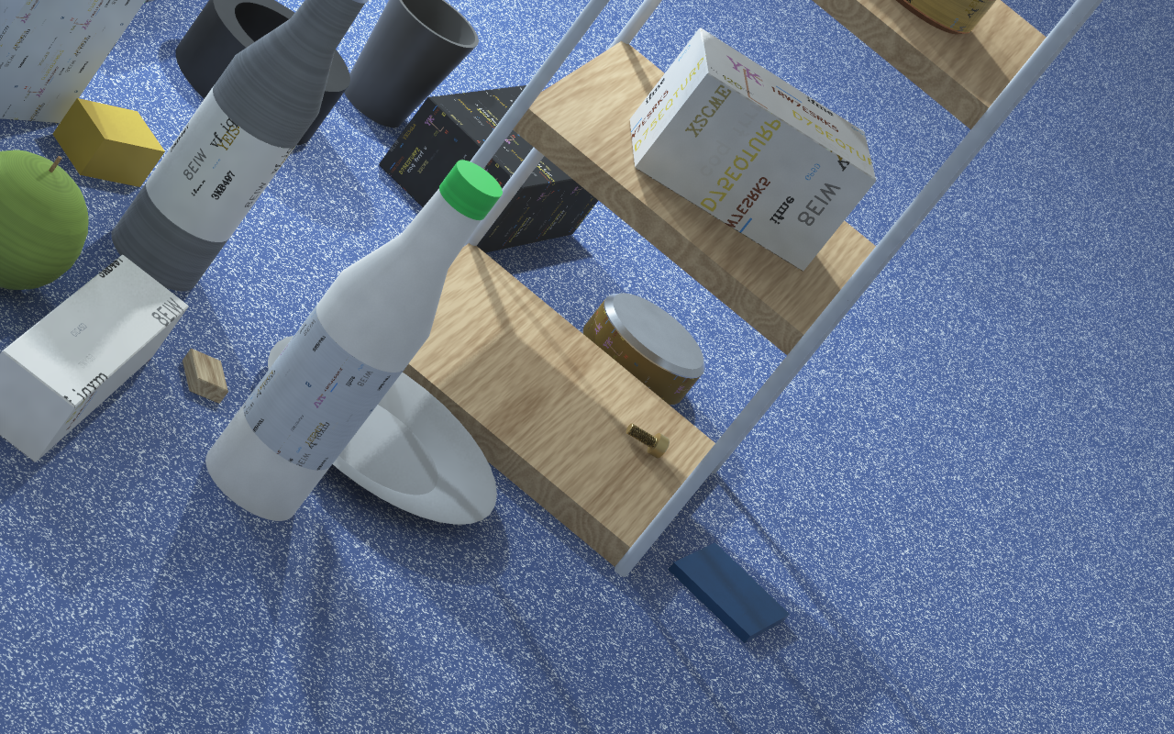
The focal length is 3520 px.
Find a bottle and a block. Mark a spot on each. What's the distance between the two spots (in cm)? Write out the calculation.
Bottle: at (347, 355), depth ≈ 192.1 cm
Block: at (204, 375), depth ≈ 203.4 cm
Gap across the image ≈ 9.1 cm
Depth gap = 203.4 - 192.1 = 11.3 cm
Distance = √(gap across the image² + depth gap²) = √(9.1² + 11.3²) = 14.5 cm
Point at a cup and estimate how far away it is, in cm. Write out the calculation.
Pixel: (408, 58)
Edge pixels: (374, 27), (436, 87)
Size in pixels = √((436 - 374)² + (87 - 27)²) = 86 px
Real size ≈ 6.1 cm
Depth = focal length × real size / size in pixels = 3520 × 6.1 / 86 = 249.7 cm
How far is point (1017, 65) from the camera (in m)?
2.158
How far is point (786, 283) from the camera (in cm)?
216.6
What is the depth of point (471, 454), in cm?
215.9
